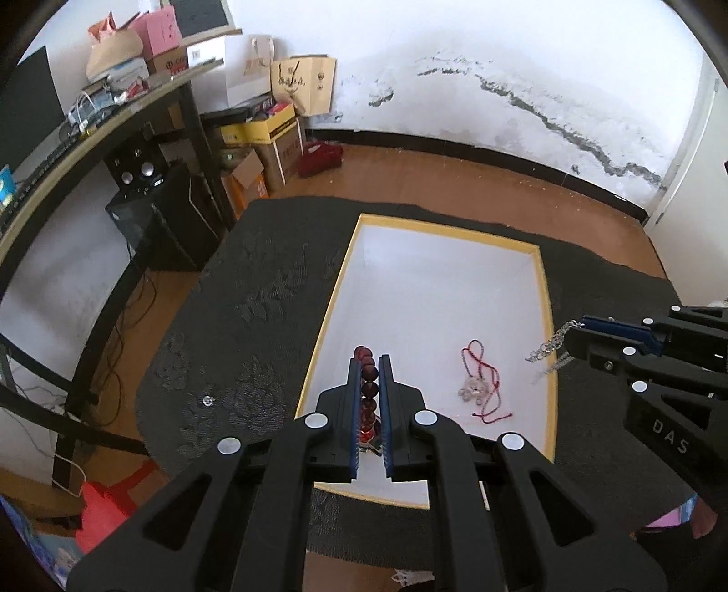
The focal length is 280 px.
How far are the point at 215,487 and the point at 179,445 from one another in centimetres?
35.8

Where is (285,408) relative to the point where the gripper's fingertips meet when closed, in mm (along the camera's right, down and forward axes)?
(-99, 105, 185)

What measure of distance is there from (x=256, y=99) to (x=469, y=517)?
54.00 inches

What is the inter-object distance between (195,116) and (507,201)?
4.536ft

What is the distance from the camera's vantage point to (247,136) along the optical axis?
39.76 inches

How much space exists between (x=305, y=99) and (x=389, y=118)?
47.4 centimetres

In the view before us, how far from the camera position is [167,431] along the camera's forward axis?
28.7cm

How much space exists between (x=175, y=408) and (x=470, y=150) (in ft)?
5.538

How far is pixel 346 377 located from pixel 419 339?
10.8 centimetres

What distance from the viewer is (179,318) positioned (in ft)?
1.266

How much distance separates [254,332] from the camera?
1.230ft

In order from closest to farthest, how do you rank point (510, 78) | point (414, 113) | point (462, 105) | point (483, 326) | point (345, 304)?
1. point (345, 304)
2. point (483, 326)
3. point (510, 78)
4. point (462, 105)
5. point (414, 113)

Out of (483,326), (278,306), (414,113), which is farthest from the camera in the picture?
(414,113)

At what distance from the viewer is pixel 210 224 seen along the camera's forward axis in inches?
38.32

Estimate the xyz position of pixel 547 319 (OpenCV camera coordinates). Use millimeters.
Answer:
(201, 27, 260)

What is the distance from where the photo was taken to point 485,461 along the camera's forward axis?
0.061 meters

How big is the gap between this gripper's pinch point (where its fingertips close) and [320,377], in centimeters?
15.6

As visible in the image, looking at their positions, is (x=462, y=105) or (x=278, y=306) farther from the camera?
(x=462, y=105)

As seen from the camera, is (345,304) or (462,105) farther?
(462,105)

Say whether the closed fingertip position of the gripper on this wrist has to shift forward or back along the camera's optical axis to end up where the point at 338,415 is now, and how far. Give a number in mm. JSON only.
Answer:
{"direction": "back", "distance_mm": 48}

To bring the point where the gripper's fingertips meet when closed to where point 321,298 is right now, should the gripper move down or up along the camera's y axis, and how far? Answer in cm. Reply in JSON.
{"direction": "up", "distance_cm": 3.0}

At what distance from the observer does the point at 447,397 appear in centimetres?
31.9

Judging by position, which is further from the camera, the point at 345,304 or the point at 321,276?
the point at 321,276

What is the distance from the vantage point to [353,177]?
132.4cm

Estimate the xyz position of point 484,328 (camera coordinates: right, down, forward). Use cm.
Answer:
(16.8, 4.6, 36.7)

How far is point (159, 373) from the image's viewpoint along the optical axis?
1.095ft

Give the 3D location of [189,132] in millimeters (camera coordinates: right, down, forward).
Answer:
(-523, -487, 607)
